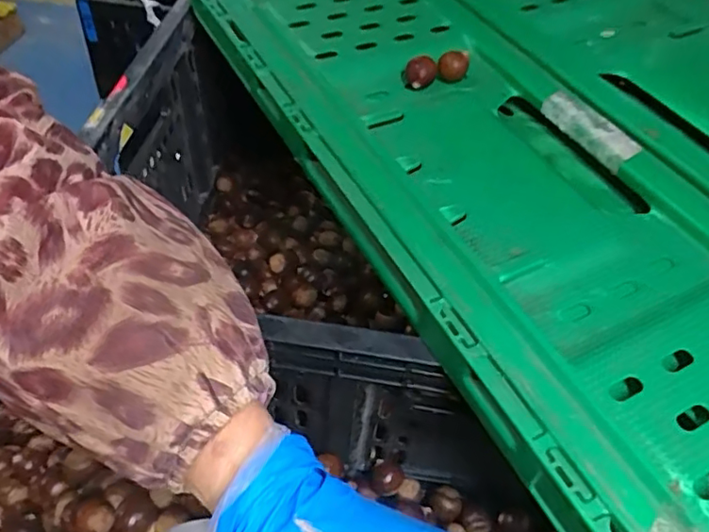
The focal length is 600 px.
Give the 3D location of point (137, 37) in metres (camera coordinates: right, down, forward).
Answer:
(-0.410, -0.431, 1.128)

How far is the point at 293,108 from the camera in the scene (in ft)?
1.245

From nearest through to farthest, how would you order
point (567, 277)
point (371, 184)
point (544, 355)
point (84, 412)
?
point (84, 412), point (544, 355), point (567, 277), point (371, 184)

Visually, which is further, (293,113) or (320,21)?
(320,21)

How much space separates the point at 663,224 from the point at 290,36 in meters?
0.280

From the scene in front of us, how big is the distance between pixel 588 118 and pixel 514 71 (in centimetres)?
6.6

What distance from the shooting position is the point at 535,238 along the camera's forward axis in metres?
0.326

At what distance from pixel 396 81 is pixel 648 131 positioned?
170mm

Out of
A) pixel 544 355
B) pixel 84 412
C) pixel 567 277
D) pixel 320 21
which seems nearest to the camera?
pixel 84 412

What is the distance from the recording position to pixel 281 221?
0.607 metres

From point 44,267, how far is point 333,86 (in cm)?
23.3

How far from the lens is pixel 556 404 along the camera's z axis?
26.4 cm

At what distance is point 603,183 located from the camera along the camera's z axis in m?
0.383

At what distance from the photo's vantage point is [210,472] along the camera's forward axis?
22.4 cm

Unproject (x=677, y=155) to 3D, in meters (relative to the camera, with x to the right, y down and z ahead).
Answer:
(0.209, -0.072, 0.386)

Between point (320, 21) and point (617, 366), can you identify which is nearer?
point (617, 366)

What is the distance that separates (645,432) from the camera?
25.2 cm

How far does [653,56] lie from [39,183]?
46.1 centimetres

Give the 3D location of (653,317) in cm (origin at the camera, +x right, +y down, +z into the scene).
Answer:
(14.9, 2.6, 29.8)

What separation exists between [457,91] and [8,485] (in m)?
0.425

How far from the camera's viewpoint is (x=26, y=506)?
415 millimetres

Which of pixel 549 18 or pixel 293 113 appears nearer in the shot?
pixel 293 113

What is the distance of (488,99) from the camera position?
1.363ft
